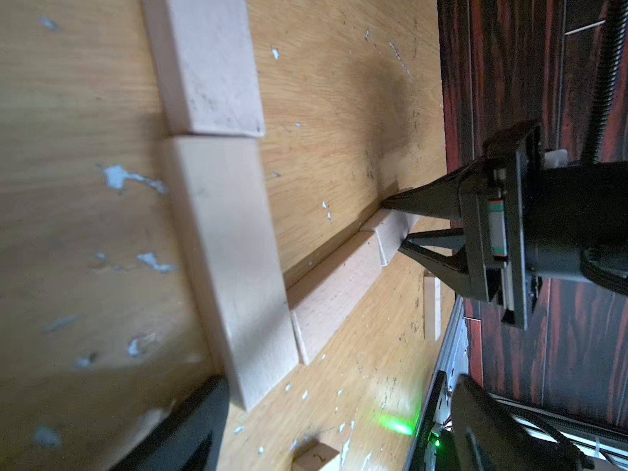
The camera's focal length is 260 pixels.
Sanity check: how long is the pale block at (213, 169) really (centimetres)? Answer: about 8.9cm
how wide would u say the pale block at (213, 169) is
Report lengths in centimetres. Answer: about 3.1cm
